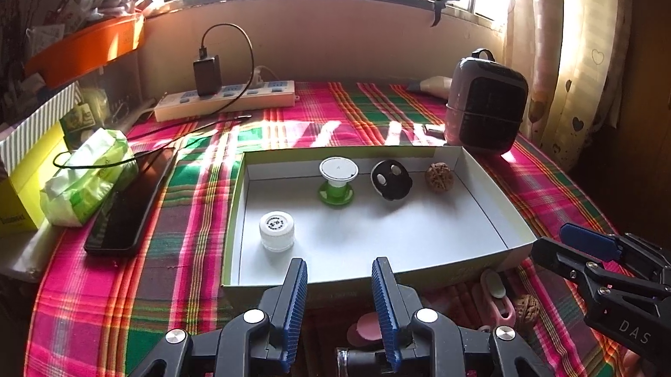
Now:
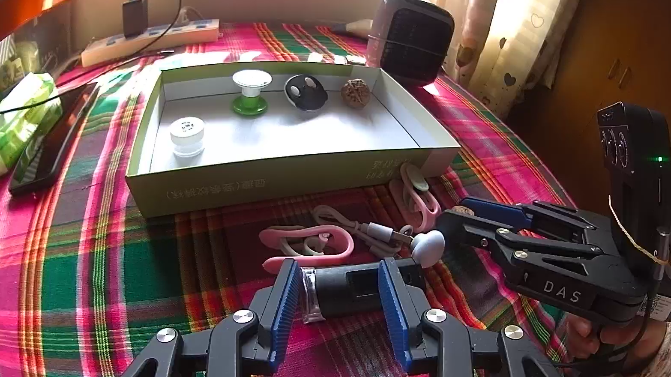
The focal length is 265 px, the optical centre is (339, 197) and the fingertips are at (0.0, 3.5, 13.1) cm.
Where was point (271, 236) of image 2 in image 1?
[358, 336]
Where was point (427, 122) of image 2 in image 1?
[507, 209]
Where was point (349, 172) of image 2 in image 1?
[436, 280]
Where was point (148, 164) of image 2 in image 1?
[238, 255]
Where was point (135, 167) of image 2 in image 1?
[228, 268]
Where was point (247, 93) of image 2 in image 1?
[334, 184]
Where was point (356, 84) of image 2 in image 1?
[440, 170]
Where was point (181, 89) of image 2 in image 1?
[264, 170]
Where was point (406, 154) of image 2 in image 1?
[486, 260]
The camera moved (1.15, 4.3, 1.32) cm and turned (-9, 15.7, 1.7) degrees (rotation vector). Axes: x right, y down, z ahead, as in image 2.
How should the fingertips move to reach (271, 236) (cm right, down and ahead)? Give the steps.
Match in image 1: (358, 336)
Lens distortion: too large to triangulate
Depth by eye ≈ 13.6 cm
Right of the camera = (x − centre x) × depth ÷ focal length = (271 − 339) × 13.6 ÷ 265 = -3.5 cm
Down from the camera = (y − centre y) × depth ÷ focal length = (236 − 197) × 13.6 ÷ 265 = 2.0 cm
Offset = (right, down, depth) − fingertips = (-3.5, 2.0, 13.6) − (0.0, 3.5, 13.1) = (-3.5, -1.5, 0.5) cm
Between the fingers? maybe
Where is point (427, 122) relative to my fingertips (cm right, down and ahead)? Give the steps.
Match in image 1: (507, 209)
Lens distortion: too large to triangulate
Depth by eye ≈ 23.2 cm
Right of the camera ≈ 8.4 cm
Down from the camera ≈ -7.1 cm
Offset = (right, down, depth) − fingertips = (8.4, -7.1, 23.2) − (0.0, 3.5, 13.1) = (8.4, -10.6, 10.1) cm
Between the fingers? no
